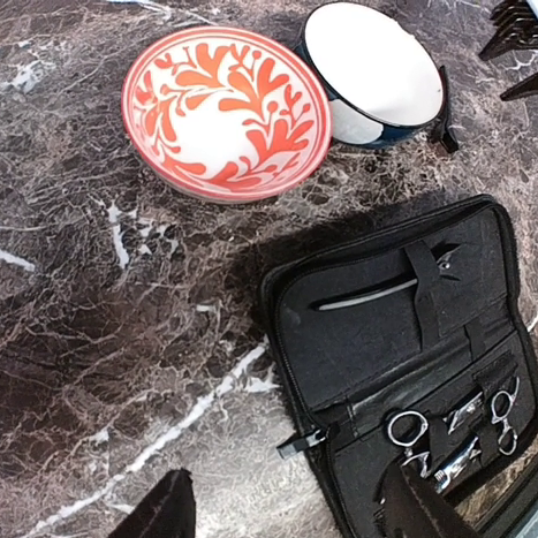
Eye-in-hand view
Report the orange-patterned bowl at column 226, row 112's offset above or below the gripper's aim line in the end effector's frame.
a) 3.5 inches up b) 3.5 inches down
a
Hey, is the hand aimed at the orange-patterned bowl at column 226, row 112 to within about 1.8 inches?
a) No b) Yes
a
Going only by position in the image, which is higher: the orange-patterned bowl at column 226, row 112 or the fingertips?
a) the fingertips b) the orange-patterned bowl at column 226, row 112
b
